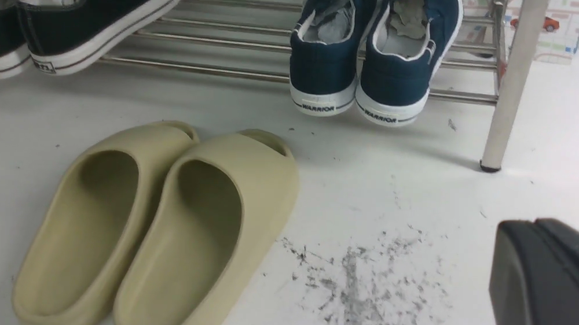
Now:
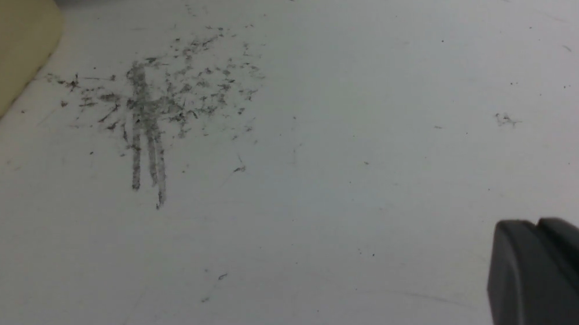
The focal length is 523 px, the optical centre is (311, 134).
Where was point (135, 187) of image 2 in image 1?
out of view
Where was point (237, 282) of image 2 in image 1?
out of view
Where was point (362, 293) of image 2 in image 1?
out of view
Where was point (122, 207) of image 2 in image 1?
out of view
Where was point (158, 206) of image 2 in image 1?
out of view
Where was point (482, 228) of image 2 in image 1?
out of view
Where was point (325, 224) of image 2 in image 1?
out of view
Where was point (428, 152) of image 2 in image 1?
out of view
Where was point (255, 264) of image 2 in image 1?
out of view
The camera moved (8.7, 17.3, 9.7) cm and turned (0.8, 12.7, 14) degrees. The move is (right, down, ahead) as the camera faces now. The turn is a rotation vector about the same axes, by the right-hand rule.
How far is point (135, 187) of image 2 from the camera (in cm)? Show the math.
In image 1: out of view, so can't triangulate
Depth by eye ~ 31.0 cm
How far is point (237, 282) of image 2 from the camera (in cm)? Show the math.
In image 1: out of view, so can't triangulate
Depth by eye ~ 26.0 cm
